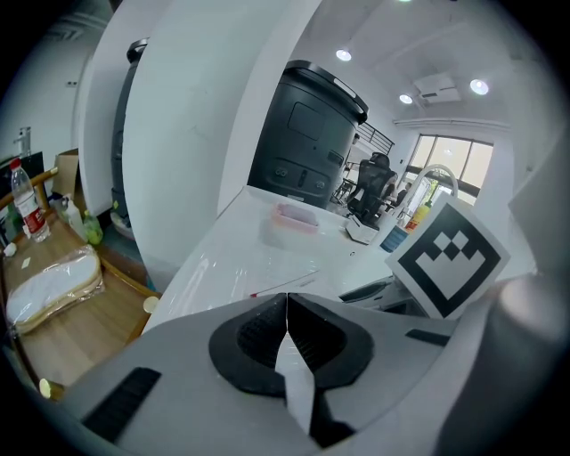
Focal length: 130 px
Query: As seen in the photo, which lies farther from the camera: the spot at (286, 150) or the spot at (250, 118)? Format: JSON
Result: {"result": "spot at (286, 150)"}
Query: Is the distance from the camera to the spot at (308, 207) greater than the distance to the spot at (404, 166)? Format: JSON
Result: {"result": false}
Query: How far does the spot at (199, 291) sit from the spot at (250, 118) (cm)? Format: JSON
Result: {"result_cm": 27}
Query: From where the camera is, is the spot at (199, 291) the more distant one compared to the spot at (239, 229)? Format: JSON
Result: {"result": false}
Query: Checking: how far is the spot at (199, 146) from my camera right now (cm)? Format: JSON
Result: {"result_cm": 15}
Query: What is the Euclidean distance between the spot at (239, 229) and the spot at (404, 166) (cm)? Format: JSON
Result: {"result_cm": 746}
